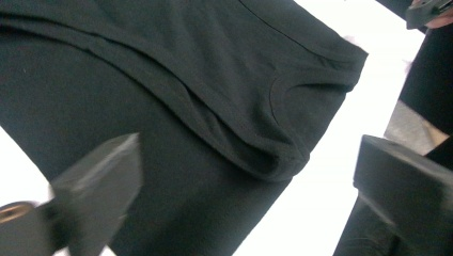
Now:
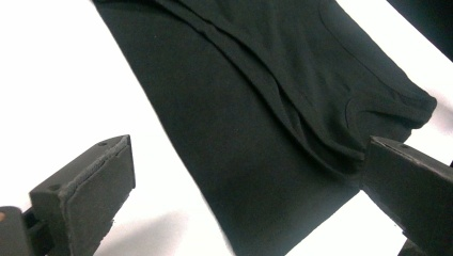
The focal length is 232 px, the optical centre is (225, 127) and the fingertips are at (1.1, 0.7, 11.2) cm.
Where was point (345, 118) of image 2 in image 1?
[269, 104]
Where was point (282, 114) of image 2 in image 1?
[194, 121]
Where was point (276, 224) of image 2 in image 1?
[199, 249]
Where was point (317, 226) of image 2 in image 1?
[248, 235]
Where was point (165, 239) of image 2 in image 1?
out of view
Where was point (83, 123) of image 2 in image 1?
out of view
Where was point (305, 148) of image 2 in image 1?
[222, 154]
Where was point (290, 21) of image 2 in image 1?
[196, 7]
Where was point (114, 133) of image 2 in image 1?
out of view
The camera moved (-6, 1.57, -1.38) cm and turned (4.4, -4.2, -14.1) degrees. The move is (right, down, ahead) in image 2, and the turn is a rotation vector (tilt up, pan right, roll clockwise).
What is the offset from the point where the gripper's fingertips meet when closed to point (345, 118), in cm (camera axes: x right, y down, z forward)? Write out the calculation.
Match in image 1: (269, 104)
Lens distortion: small
Corrected for the turn = (269, 104) rotated by (-4.4, 4.2, 14.1) degrees = (289, 135)
Disparity in x = 289 - 345 = -56 px
Pixels from centre = 289 - 225 = 64 px
Depth = (focal length * move right - pixels from centre * move ahead) / disparity = (232 * (-6) - 64 * (-1.38)) / (-56) = (-1392 - (-88.32)) / (-56) = -1303.68 / (-56) = 23.3 cm
Right of the camera = (x - centre x) * depth / focal length = (345 - 225) * 23.3 / 232 = 12.1 cm
Down from the camera = (y - centre y) * depth / focal length = (118 - 127) * 23.3 / 232 = -0.9 cm
From the fingertips = (right, down, depth) - fingertips = (12.1, -0.9, 23.3) - (1.1, 0.7, 11.2) = (11.0, -1.6, 12.1) cm
Between the fingers? no
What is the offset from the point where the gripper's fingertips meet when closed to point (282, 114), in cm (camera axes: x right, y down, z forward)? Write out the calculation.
Match in image 1: (194, 121)
Lens distortion: small
Corrected for the turn = (194, 121) rotated by (-4.4, 4.2, 14.1) degrees = (211, 133)
Disparity in x = 211 - 282 = -71 px
Pixels from centre = 211 - 225 = -14 px
Depth = (focal length * move right - pixels from centre * move ahead) / disparity = (232 * (-6) - (-14) * (-1.38)) / (-71) = (-1392 - 19.32) / (-71) = -1411.32 / (-71) = 19.9 cm
Right of the camera = (x - centre x) * depth / focal length = (282 - 225) * 19.9 / 232 = 4.9 cm
Down from the camera = (y - centre y) * depth / focal length = (114 - 127) * 19.9 / 232 = -1.1 cm
From the fingertips = (right, down, depth) - fingertips = (4.9, -1.1, 19.9) - (1.1, 0.7, 11.2) = (3.8, -1.8, 8.7) cm
Between the fingers? no
